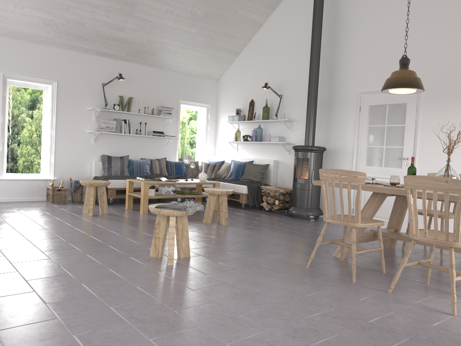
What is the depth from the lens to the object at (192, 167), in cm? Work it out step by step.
Edge pixels: (191, 163), (192, 180)
Physical size parallel to the image plane: about 30.2 cm
Size in the image = sqrt((192 - 191)^2 + (180 - 163)^2) = 17 px
Focal length: about 400 px
Distance = focal length * physical size / size in the image = 400 * 30.2 / 17 = 710.6 cm
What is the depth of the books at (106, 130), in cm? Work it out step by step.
Edge pixels: (96, 129), (116, 131)
Physical size parallel to the image plane: about 37.9 cm
Size in the image = sqrt((116 - 96)^2 + (131 - 129)^2) = 20 px
Distance = focal length * physical size / size in the image = 400 * 37.9 / 20 = 758.0 cm
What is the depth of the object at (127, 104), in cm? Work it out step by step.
Edge pixels: (123, 96), (123, 111)
Physical size parallel to the image plane: about 29.2 cm
Size in the image = 111 - 96 = 15 px
Distance = focal length * physical size / size in the image = 400 * 29.2 / 15 = 778.7 cm
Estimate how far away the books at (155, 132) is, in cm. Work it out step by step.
Edge pixels: (148, 131), (163, 132)
Physical size parallel to the image plane: about 32.1 cm
Size in the image = sqrt((163 - 148)^2 + (132 - 131)^2) = 15 px
Distance = focal length * physical size / size in the image = 400 * 32.1 / 15 = 856.0 cm
